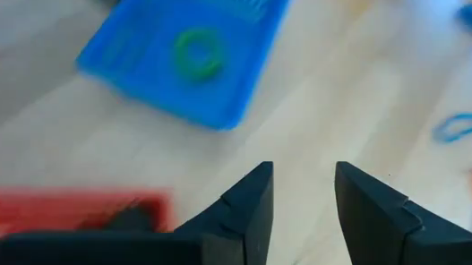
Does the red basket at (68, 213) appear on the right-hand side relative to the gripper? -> no
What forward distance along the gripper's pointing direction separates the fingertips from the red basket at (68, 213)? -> Looks like 54 millimeters.
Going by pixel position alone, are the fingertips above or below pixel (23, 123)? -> In the photo, the fingertips are below pixel (23, 123).
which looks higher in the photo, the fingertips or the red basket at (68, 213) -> The fingertips are higher in the photo.
